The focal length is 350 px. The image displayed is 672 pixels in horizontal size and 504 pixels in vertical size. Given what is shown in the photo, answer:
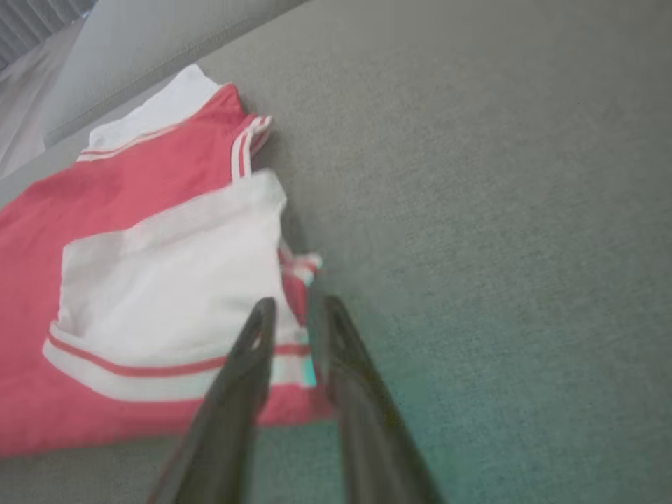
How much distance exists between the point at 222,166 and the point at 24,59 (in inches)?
159.60

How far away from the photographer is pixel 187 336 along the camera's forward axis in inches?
5.29

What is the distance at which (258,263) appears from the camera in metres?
0.14

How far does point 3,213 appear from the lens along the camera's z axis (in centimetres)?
27.7

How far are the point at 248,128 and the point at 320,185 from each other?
63mm

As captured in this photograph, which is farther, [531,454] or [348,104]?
[348,104]

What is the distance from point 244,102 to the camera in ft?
0.90

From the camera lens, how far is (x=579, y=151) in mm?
176

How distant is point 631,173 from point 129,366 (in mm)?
233

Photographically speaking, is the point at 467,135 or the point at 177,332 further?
the point at 467,135

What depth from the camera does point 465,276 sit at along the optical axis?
0.16 metres

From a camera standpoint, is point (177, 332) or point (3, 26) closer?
point (177, 332)

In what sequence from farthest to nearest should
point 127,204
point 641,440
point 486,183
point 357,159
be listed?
1. point 127,204
2. point 357,159
3. point 486,183
4. point 641,440

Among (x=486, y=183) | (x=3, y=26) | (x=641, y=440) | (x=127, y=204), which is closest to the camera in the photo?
(x=641, y=440)

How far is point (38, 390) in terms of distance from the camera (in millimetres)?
152

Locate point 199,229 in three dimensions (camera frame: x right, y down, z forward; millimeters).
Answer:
(-71, -12, 174)

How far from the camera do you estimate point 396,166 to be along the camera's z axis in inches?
7.78

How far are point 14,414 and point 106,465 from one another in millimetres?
53

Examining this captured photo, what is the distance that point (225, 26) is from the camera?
0.53 meters

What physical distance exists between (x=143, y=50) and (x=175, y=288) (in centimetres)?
57.1

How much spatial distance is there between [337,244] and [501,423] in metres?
0.10

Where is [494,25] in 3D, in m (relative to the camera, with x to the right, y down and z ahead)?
(0.100, -0.144, 0.240)

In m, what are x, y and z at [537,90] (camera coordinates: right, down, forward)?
(0.106, -0.085, 0.201)
